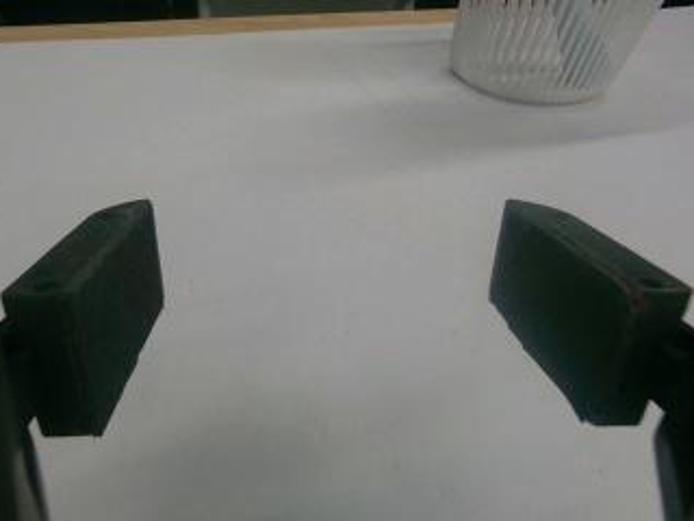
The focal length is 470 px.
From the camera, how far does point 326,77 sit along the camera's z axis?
13.42 inches

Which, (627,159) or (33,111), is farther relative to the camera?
(627,159)

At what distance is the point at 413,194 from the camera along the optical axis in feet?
0.815

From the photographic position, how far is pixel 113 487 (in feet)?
0.410

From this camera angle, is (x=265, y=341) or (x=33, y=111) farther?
(x=33, y=111)

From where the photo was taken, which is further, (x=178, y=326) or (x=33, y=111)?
(x=33, y=111)

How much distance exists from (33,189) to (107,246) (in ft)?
0.558

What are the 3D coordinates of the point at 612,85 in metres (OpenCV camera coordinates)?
(0.214, -0.142, 0.400)

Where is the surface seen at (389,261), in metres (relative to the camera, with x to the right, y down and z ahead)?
(0.018, 0.001, 0.209)

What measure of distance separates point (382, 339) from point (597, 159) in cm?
20.8

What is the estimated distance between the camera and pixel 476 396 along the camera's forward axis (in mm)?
166

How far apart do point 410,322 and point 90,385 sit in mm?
131

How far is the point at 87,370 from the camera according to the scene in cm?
7.1

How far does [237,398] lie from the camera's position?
0.150 meters

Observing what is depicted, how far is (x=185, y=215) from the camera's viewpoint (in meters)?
0.212

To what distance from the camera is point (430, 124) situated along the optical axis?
30.7 centimetres

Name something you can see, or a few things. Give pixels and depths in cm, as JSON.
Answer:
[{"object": "white slatted basket", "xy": [551, 48], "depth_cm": 31.7}]

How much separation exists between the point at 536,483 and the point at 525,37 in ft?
0.906
